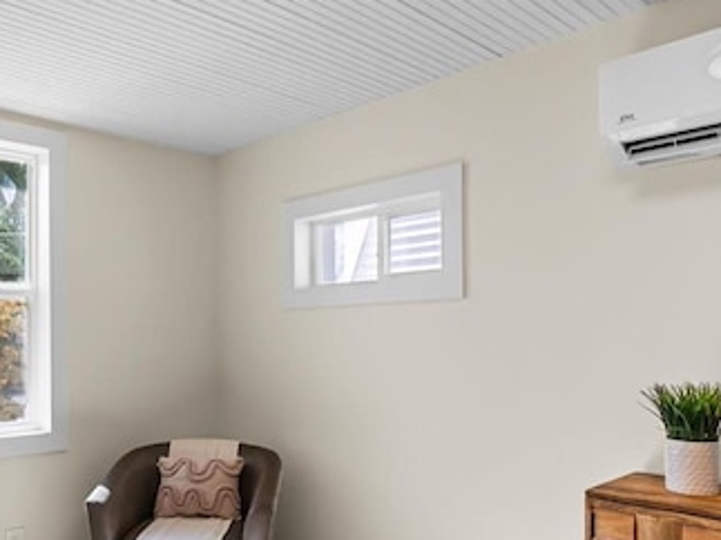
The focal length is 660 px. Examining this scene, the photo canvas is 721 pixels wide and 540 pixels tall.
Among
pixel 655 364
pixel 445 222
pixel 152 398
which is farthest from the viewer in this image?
pixel 152 398

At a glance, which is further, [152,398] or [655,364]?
[152,398]

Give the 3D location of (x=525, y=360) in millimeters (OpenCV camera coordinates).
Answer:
(576, 341, 2567)

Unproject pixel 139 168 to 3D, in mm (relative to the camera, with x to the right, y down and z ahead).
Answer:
(-1169, -535, 3409)

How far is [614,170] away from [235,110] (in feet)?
5.16

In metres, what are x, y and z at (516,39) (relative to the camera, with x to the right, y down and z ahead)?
(0.51, -0.79, 2.57)

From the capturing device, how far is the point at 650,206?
7.75 ft

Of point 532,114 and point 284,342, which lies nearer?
point 532,114

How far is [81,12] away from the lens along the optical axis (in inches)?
81.3

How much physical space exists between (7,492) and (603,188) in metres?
2.69

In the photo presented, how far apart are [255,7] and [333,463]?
6.47 ft

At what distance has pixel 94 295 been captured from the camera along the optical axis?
3.13 meters

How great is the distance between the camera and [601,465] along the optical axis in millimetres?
2366

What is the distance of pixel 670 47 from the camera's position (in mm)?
2155

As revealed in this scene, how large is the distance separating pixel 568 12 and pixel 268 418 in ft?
7.11

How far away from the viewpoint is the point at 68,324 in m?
3.00

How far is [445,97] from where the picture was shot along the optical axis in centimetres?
286

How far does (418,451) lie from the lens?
9.23 feet

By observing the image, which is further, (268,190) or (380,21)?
(268,190)

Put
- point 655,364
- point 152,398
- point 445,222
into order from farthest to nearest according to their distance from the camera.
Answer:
point 152,398, point 445,222, point 655,364

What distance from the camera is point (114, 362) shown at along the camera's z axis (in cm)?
319

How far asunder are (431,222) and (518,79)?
24.3 inches

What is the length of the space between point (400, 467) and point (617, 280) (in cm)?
113
